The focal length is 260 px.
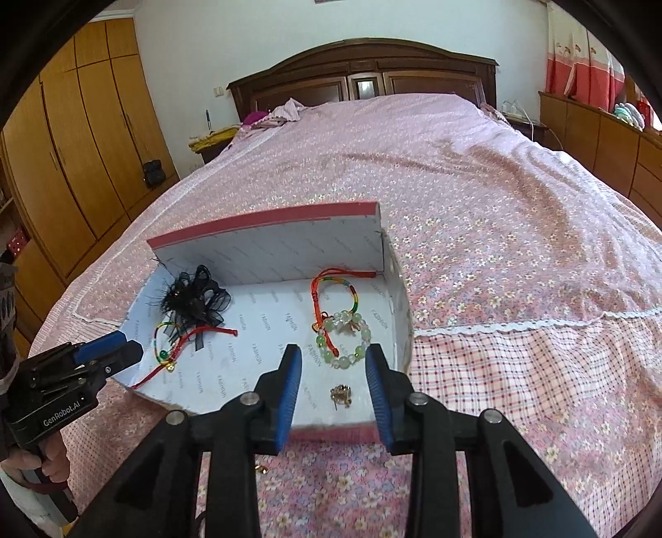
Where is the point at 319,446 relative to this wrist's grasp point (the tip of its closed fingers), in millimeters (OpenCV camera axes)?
(-9, 72, 19)

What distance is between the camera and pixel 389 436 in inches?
2.64

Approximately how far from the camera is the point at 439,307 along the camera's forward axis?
0.680 feet

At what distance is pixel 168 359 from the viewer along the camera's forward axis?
21.6 centimetres

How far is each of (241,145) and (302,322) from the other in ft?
4.128

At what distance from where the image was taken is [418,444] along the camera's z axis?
0.197ft

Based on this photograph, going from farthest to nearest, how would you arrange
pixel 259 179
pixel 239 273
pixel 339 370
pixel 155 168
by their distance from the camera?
pixel 155 168 → pixel 259 179 → pixel 239 273 → pixel 339 370

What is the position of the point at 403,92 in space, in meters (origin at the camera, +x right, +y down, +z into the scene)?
(0.491, -1.336, 1.311)

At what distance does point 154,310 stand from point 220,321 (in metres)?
0.107

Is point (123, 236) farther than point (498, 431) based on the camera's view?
Yes

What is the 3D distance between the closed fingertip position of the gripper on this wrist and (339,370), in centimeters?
6.3

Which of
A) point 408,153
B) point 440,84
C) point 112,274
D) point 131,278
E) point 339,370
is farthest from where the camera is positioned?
point 440,84

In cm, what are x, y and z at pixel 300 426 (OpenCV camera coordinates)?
(-1.6, 7.3, 11.7)

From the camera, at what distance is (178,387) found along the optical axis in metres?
0.196

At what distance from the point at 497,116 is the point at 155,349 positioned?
1.882m

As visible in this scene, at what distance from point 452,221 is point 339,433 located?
0.283 meters

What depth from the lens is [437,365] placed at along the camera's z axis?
0.172 m

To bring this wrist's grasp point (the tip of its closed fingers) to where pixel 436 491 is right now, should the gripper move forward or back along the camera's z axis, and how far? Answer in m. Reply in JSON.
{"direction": "back", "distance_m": 0.089}

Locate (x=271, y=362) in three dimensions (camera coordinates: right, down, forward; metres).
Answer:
(-0.050, 0.063, 0.202)

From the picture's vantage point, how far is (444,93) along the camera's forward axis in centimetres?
124.7

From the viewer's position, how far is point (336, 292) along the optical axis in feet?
0.806

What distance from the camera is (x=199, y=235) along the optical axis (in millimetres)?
237

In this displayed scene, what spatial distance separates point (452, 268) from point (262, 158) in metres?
0.762

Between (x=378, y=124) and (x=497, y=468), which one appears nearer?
(x=497, y=468)

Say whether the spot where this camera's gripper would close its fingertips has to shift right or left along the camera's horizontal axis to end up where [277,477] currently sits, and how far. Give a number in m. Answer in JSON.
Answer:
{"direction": "left", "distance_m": 0.038}

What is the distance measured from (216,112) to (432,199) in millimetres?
2188

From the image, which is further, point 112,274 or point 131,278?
point 112,274
